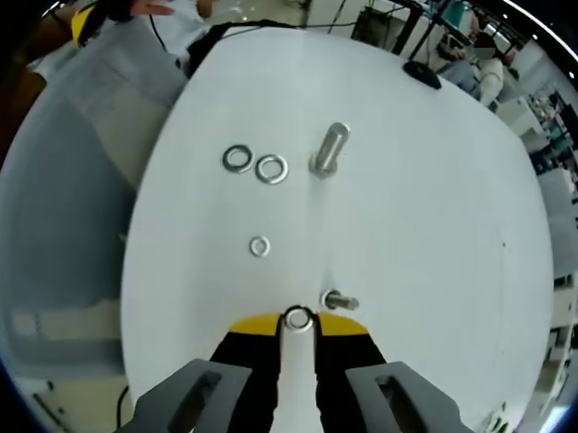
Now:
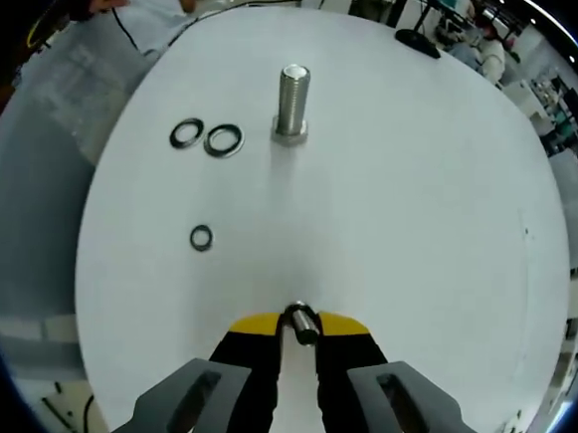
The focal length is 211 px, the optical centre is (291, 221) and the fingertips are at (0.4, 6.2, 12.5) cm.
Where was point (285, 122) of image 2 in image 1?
[321, 160]
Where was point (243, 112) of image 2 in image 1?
[284, 143]
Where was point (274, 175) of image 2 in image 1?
[312, 202]
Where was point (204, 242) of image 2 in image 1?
[261, 250]
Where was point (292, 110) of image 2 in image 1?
[331, 154]
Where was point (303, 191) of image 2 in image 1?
[333, 214]
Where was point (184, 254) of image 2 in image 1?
[242, 259]
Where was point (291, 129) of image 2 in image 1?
[326, 166]
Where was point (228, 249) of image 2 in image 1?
[279, 256]
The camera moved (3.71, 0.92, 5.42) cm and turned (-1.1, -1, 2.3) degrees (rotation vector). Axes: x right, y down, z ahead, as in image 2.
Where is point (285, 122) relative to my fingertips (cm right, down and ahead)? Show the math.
Match in image 1: (321, 160)
Lens distortion: too large to triangulate
Depth by eye ~ 14.7 cm
Right of the camera ~ -0.5 cm
Down from the camera ~ -7.4 cm
From the fingertips = (right, down, depth) - fingertips = (-0.5, -7.4, 14.7) - (0.4, 6.2, 12.5) = (-0.9, -13.6, 2.2) cm
Between the fingers? no
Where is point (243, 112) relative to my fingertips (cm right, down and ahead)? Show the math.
Match in image 1: (284, 143)
Lens distortion: too large to triangulate
Depth by eye ~ 17.3 cm
Right of the camera ~ -4.5 cm
Down from the camera ~ -10.0 cm
From the fingertips = (right, down, depth) - fingertips = (-4.5, -10.0, 17.3) - (0.4, 6.2, 12.5) = (-4.9, -16.2, 4.8) cm
Between the fingers? no
